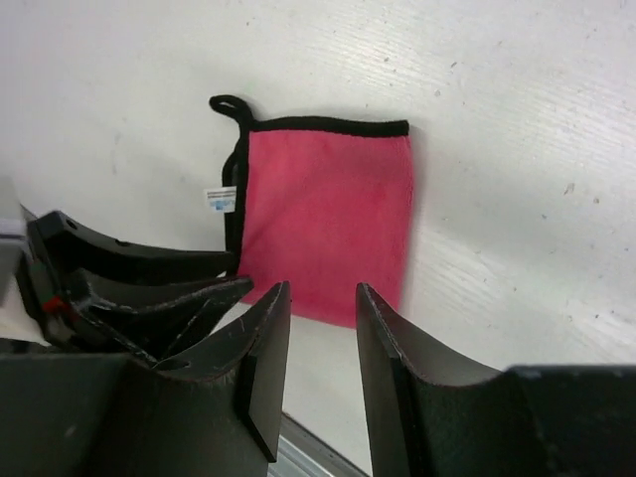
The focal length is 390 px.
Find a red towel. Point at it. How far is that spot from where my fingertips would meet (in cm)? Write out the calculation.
Where the fingertips would meet: pixel (322, 291), depth ≈ 14.9 cm
Red towel: pixel (328, 201), depth ≈ 27.9 cm
Forward = object depth − fingertip depth = 27.9 − 14.9 = 13.0 cm
Right of the fingertips ≈ 0.3 cm
Down from the fingertips ≈ -4.9 cm
Total distance = √(forward² + right² + down²) = √(13.0² + 0.3² + (-4.9)²) = 13.9 cm
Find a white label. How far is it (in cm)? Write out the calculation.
Position in the image: (222, 198)
Edge pixels: (205, 199), (235, 199)
Size in pixels = 235 − 205 = 30 px
Physical size ≈ 2.4 cm
Distance from the camera = focal length × physical size / size in pixels = 390 × 2.4 / 30 = 31.2 cm
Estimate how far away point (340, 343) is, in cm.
31.2
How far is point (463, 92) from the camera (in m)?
0.24
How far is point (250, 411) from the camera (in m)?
0.07
